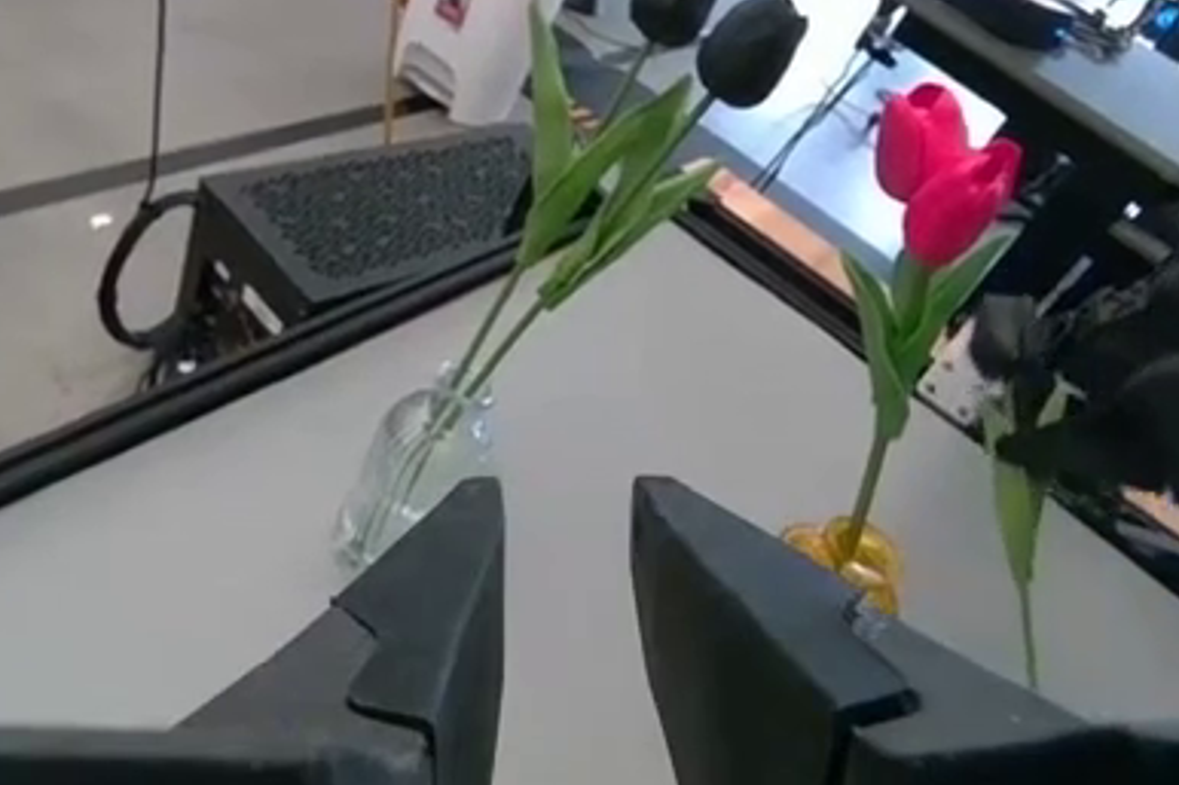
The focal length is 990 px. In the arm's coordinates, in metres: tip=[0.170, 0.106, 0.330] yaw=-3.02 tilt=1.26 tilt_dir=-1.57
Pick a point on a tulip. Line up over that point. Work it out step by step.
Tulip: pixel (746, 53)
Spot straight below the gripper: below the picture
Error right in the picture ≈ 0.106 m
Error up in the picture ≈ 0.290 m
Picture right, in the arm's axes = (cos(yaw), sin(yaw)) = (cos(-3.02), sin(-3.02)) = (-0.993, -0.121)
Picture up, in the arm's axes = (-sin(yaw), cos(yaw)) = (0.121, -0.993)
Move = error right × picture right + error up × picture up = 0.106 × (-0.993, -0.121) + 0.290 × (0.121, -0.993) = (-0.070, -0.301) m
New position = tip + move = (0.170, 0.106) + (-0.070, -0.301) = (0.100, -0.195) m
Distance to move = √((-0.070)² + (-0.301)²) = 0.309 m
Lined up to begin with (within 0.02 m)? 0.309 ≥ 0.02, so no
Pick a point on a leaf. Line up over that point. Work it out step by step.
Leaf: pixel (875, 306)
Spot straight below the gripper: below the picture
Error right in the picture ≈ 0.195 m
Error up in the picture ≈ 0.256 m
Picture right, in the arm's axes = (cos(yaw), sin(yaw)) = (cos(-3.02), sin(-3.02)) = (-0.993, -0.121)
Picture up, in the arm's axes = (-sin(yaw), cos(yaw)) = (0.121, -0.993)
Move = error right × picture right + error up × picture up = 0.195 × (-0.993, -0.121) + 0.256 × (0.121, -0.993) = (-0.163, -0.278) m
New position = tip + move = (0.170, 0.106) + (-0.163, -0.278) = (0.007, -0.172) m
Distance to move = √((-0.163)² + (-0.278)²) = 0.322 m
Lined up to begin with (within 0.02 m)? 0.322 ≥ 0.02, so no
